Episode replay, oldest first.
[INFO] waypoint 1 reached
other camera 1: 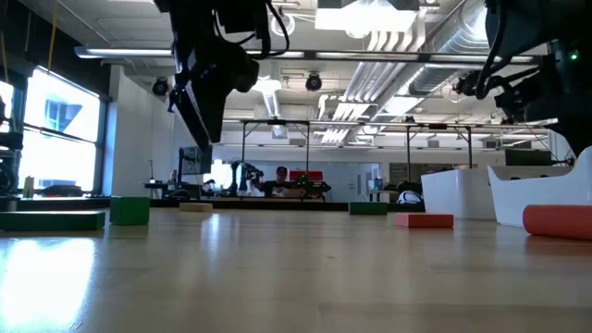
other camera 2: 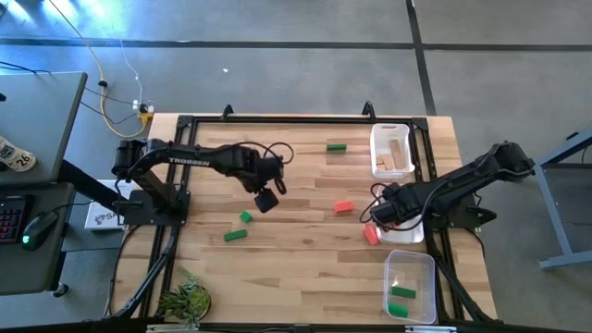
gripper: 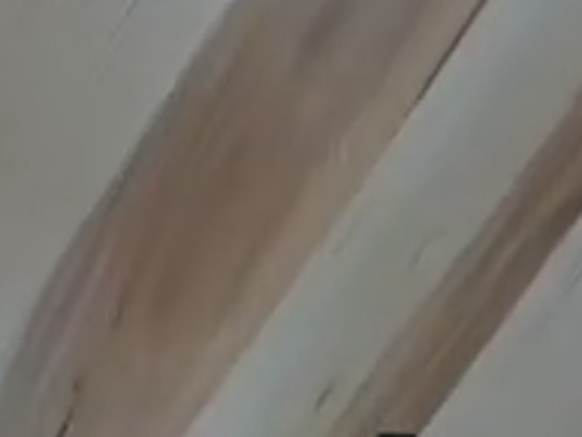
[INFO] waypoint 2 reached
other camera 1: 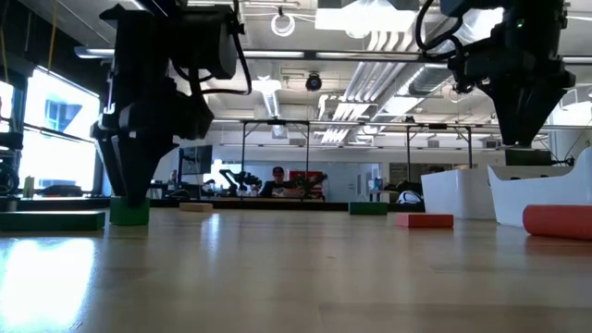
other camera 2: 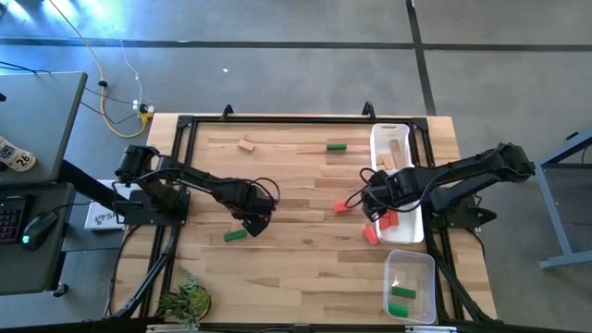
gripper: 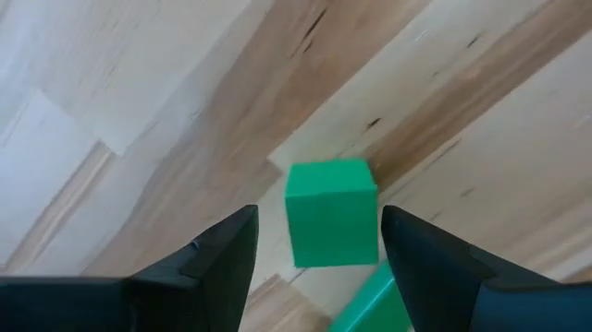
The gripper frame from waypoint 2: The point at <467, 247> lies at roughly seven centimetres from the camera.
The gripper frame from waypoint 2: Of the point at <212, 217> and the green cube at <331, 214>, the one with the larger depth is the point at <212, 217>.
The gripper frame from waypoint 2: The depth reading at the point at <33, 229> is fifteen centimetres.
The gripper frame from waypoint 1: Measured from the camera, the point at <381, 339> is twenty-two centimetres away.
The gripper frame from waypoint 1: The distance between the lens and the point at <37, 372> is twenty centimetres.
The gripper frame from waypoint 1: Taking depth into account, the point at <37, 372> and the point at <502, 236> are ten centimetres apart.
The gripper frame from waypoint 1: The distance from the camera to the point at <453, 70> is twenty-two centimetres.
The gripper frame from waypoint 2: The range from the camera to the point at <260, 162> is thirteen centimetres.
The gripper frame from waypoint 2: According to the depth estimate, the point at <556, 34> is ten centimetres from the camera.
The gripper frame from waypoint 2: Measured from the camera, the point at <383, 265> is fourteen centimetres away.
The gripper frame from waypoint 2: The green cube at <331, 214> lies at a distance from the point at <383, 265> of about five centimetres.
